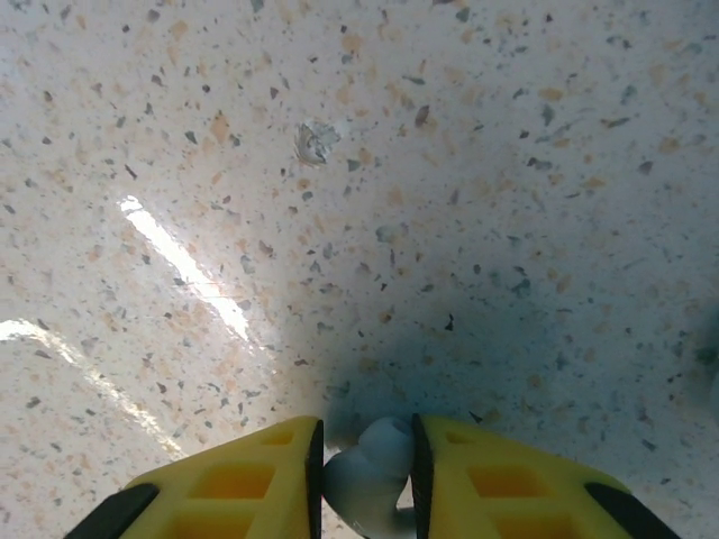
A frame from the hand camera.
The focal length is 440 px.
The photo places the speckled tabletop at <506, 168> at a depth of 7.8 centimeters.
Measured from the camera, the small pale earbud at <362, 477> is 8.2 centimeters away.
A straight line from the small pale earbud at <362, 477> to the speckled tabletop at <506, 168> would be 6.3 centimeters long.
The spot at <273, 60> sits 7.9 centimeters from the camera.
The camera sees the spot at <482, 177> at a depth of 7.9 centimeters.
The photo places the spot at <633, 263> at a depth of 7.9 centimeters.
